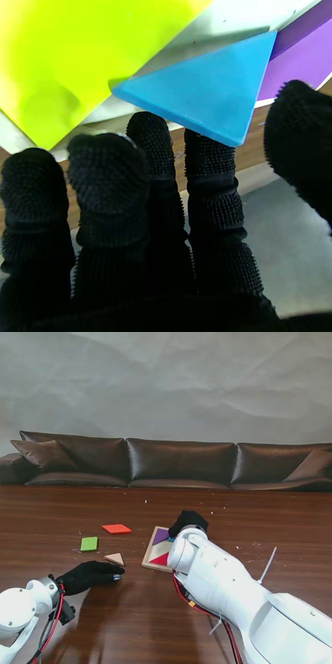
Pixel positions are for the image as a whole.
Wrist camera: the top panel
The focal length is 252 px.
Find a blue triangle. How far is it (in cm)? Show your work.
Location: (209, 99)
Edge pixels: (193, 58), (222, 143)
Size in pixels = √((222 - 193)² + (143 - 58)²) = 90 px
True size ≈ 3.2 cm
Distance = focal length × true size / size in pixels = 252 × 3.2 / 90 = 9.0 cm
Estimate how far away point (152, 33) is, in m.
0.068
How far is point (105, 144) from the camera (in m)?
0.066
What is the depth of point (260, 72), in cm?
9.4
